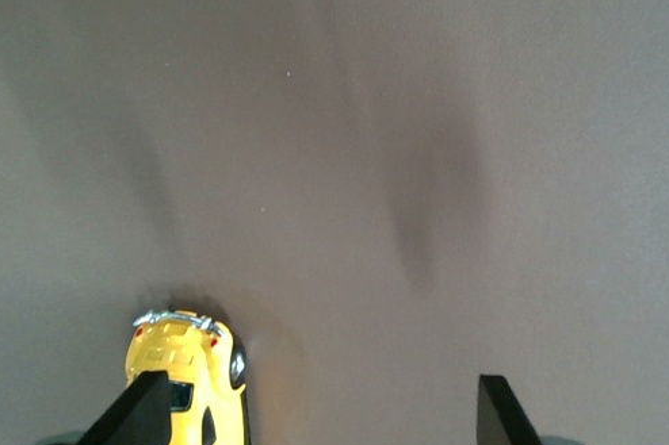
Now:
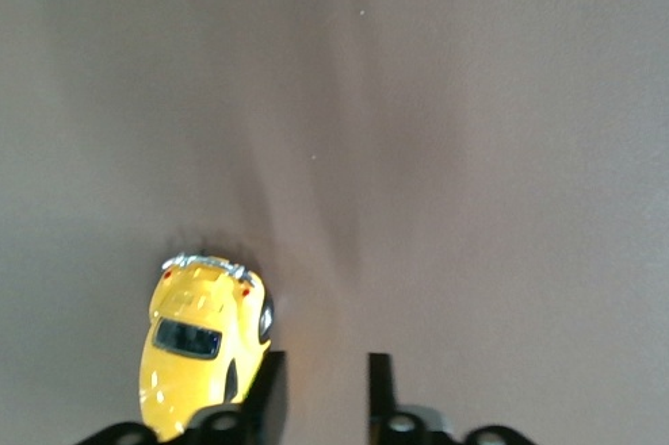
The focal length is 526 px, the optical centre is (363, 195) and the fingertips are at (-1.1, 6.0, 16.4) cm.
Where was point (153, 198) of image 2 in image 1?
[119, 259]
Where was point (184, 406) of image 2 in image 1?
out of view
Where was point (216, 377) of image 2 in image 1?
[192, 427]
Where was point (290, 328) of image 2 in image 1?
[263, 370]
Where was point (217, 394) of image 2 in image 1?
[194, 443]
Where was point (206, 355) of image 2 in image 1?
[180, 406]
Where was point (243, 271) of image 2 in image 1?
[209, 322]
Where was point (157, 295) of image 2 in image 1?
[131, 353]
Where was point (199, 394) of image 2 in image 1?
[178, 444]
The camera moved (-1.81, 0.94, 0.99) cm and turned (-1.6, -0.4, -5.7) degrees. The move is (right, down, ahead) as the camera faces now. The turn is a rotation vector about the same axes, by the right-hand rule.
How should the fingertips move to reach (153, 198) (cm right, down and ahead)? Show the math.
Same point in image 1: (119, 259)
Lens distortion: small
With the camera's turn undone = (119, 259) rotated by (1.6, 0.4, 5.7) degrees = (120, 220)
Parallax in x = 120 - 153 = -33 px
Pixels from centre = 120 - 363 = -243 px
Depth = (focal length * move right - pixels from centre * move ahead) / parallax = (526 * (-1.81) - (-243) * 0.99) / (-33) = (-952.06 - (-240.57)) / (-33) = -711.49 / (-33) = 21.6 cm
Right of the camera = (x - centre x) * depth / focal length = (153 - 363) * 21.6 / 526 = -8.6 cm
Down from the camera = (y - centre y) * depth / focal length = (198 - 195) * 21.6 / 526 = 0.1 cm
From the fingertips = (right, down, depth) - fingertips = (-8.6, 0.1, 21.6) - (-1.1, 6.0, 16.4) = (-7.5, -5.9, 5.2) cm
If I closed now, would that point be between the fingertips? no
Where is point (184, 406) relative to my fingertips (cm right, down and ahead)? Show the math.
Same point in image 1: out of view, so can't triangulate
Estimated depth: about 19.8 cm
Right of the camera = (x - centre x) * depth / focal length = (184 - 363) * 19.8 / 526 = -6.7 cm
Down from the camera = (y - centre y) * depth / focal length = (406 - 195) * 19.8 / 526 = 7.9 cm
From the fingertips = (right, down, depth) - fingertips = (-6.7, 7.9, 19.8) - (-1.1, 6.0, 16.4) = (-5.6, 1.9, 3.4) cm
If I closed now, would that point be between the fingertips? no
